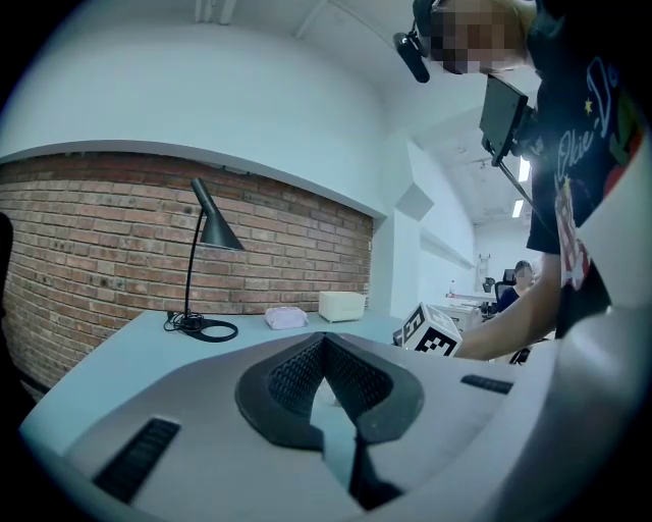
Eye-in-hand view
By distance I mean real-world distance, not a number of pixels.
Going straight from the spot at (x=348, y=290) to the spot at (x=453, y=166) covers 313.9 cm.
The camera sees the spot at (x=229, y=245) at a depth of 41.4 cm.
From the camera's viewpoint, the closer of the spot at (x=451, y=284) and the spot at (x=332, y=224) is the spot at (x=332, y=224).
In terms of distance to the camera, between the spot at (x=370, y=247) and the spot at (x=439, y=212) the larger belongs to the spot at (x=439, y=212).
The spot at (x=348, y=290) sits 97.8 cm from the camera.
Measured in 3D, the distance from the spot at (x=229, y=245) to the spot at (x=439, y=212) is 228.5 cm.
